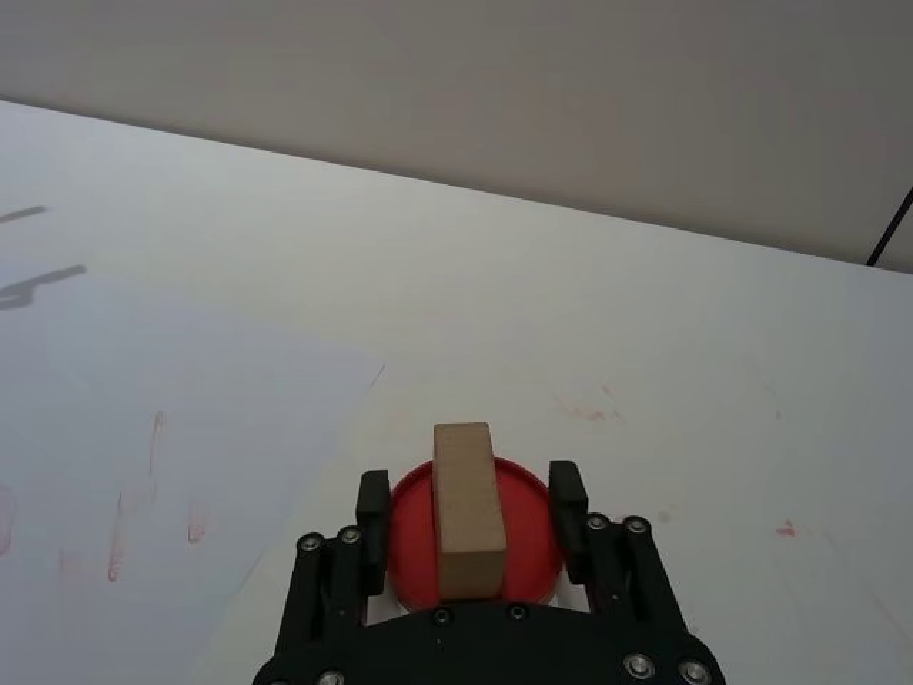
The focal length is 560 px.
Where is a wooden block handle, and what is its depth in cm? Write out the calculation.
Pixel: (468, 501)
Edge pixels: (436, 512), (501, 509)
Size in the image = sqrt((501 - 436)^2 + (512 - 509)^2) = 65 px
True size: about 1.7 cm
Depth = focal length * true size / size in the image = 560 * 1.7 / 65 = 14.6 cm
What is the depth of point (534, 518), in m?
0.17
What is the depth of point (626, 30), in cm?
33.3
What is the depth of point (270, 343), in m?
0.28
